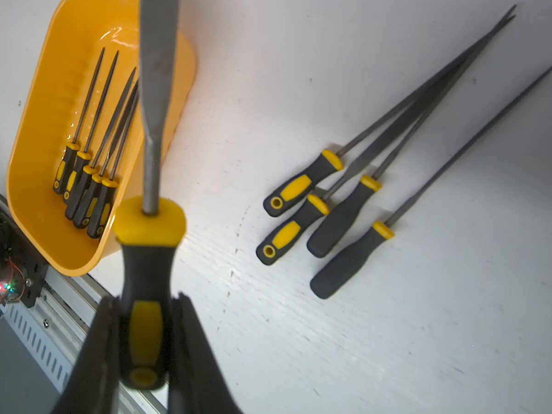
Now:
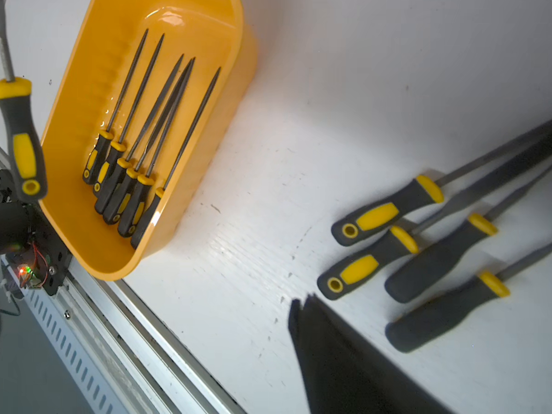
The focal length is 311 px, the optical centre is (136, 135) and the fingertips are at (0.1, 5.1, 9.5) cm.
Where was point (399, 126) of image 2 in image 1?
[307, 112]
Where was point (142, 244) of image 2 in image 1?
[104, 237]
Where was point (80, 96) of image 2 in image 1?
[46, 112]
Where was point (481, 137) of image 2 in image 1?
[364, 113]
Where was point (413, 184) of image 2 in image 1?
[320, 157]
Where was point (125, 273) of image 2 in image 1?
[91, 266]
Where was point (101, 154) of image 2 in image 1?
[69, 164]
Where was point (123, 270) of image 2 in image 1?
[89, 263]
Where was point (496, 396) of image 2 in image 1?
[395, 324]
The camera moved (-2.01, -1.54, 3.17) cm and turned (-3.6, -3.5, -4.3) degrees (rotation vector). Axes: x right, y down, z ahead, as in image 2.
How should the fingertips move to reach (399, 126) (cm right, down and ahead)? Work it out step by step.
Match in image 1: (307, 112)
Lens distortion: small
With the camera's turn undone = (307, 112) rotated by (3.6, 3.5, 4.3) degrees = (336, 105)
Parallax in x = 336 − 399 = -63 px
Pixels from centre = 336 − 136 = 200 px
Depth = (focal length × move right − pixels from centre × move ahead) ÷ parallax = (311 × (-2.01) − 200 × 3.17) ÷ (-63) = (-625.11 − 634) ÷ (-63) = -1259.11 ÷ (-63) = 20.0 cm
Right of the camera = (x − centre x) × depth ÷ focal length = (399 − 136) × 20.0 ÷ 311 = 16.9 cm
Down from the camera = (y − centre y) × depth ÷ focal length = (126 − 135) × 20.0 ÷ 311 = -0.6 cm
Offset = (right, down, depth) − fingertips = (16.9, -0.6, 20.0) − (0.1, 5.1, 9.5) = (16.8, -5.7, 10.5) cm
Between the fingers? no
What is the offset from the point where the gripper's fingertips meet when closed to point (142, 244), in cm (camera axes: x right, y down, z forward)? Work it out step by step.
Match in image 1: (104, 237)
Lens distortion: small
With the camera's turn undone = (104, 237) rotated by (3.6, 3.5, 4.3) degrees = (117, 213)
Parallax in y = 213 − 244 = -31 px
Pixels from centre = 213 − 135 = 78 px
Depth = (focal length × move down − pixels from centre × move ahead) ÷ parallax = (311 × (-1.54) − 78 × 3.17) ÷ (-31) = (-478.94 − 247.26) ÷ (-31) = -726.2 ÷ (-31) = 23.4 cm
Right of the camera ≈ 0.4 cm
Down from the camera ≈ 7.7 cm
Offset = (right, down, depth) − fingertips = (0.4, 7.7, 23.4) − (0.1, 5.1, 9.5) = (0.3, 2.6, 13.9) cm
Between the fingers? no
